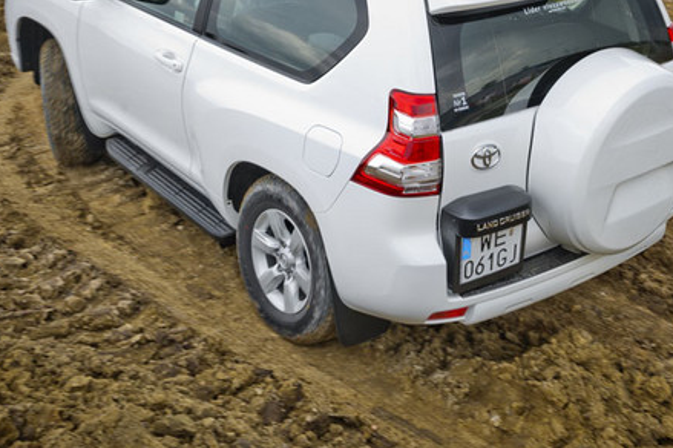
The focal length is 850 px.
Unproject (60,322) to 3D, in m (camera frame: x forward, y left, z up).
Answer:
(4.40, 1.36, -0.48)

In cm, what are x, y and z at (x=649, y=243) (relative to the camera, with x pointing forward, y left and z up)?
(393, -147, -9)

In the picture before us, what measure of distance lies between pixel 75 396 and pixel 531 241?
6.72 ft

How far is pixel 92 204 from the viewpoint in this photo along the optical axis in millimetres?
5601

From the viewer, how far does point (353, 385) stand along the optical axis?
157 inches

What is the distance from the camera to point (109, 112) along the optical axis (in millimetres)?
5205

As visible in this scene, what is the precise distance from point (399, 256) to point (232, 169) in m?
1.17

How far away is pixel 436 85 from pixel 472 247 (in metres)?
0.66

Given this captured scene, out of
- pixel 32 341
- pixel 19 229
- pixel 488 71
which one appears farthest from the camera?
pixel 19 229

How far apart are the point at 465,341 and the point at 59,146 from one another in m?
3.19

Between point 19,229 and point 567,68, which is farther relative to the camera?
point 19,229

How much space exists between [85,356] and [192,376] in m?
0.52

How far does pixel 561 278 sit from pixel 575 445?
0.71m

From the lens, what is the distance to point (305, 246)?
12.4ft

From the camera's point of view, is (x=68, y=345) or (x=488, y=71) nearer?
(x=488, y=71)

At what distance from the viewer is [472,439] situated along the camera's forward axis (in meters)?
3.70

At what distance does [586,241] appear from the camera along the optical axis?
11.5 ft

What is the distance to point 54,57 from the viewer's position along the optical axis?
5.73 metres

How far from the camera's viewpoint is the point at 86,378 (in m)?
3.92

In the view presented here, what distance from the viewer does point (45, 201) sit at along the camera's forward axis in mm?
5622

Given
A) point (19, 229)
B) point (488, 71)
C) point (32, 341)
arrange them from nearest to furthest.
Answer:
point (488, 71), point (32, 341), point (19, 229)

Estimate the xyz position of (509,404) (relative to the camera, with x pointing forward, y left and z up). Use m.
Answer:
(3.84, -0.78, -0.80)

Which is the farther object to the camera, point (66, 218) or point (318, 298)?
point (66, 218)
